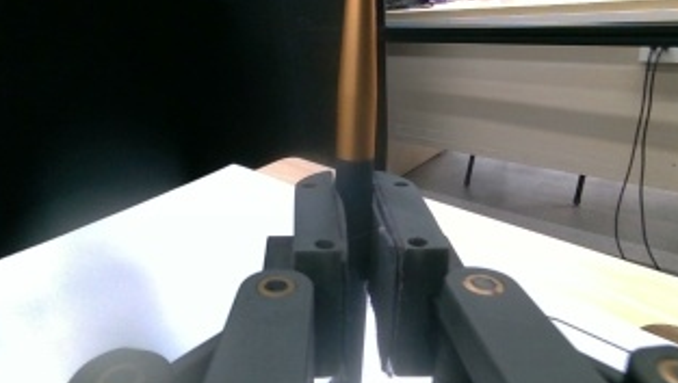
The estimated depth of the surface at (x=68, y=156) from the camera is 49.1in.
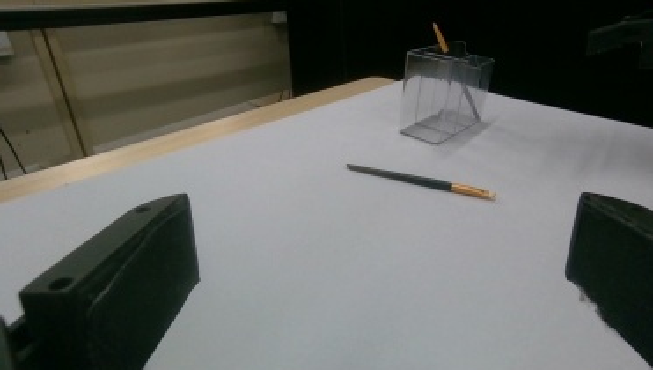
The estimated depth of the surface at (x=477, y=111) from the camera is 20.0in.
